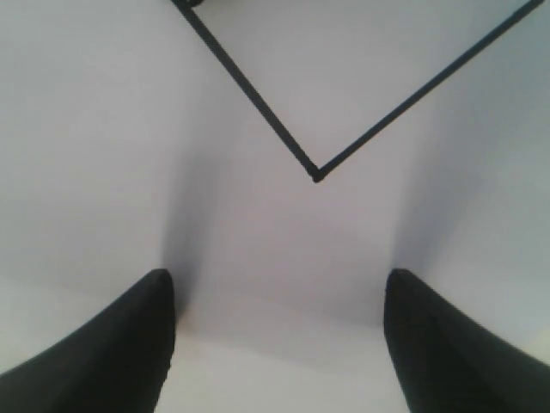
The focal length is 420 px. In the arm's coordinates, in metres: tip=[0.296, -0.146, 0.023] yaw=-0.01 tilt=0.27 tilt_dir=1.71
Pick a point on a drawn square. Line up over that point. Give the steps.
Drawn square: at (345, 70)
Going straight down, the gripper lands at: (280, 286)
Offset right in the image ≈ 0.018 m
Offset up in the image ≈ 0.066 m
Image right, in the arm's axes = (cos(yaw), sin(yaw)) = (cos(-0.01), sin(-0.01)) = (1.000, -0.010)
Image up, in the arm's axes = (-sin(yaw), cos(yaw)) = (0.010, 1.000)
Move = offset right × image right + offset up × image up = 0.018 × (1.000, -0.010) + 0.066 × (0.010, 1.000) = (0.019, 0.066) m
Goal = tip + move = (0.296, -0.146) + (0.019, 0.066) = (0.315, -0.080) m
Distance to move = √(0.019² + 0.066²) = 0.069 m
Lined up before the move (within 0.02 m)? 0.069 ≥ 0.02, so no
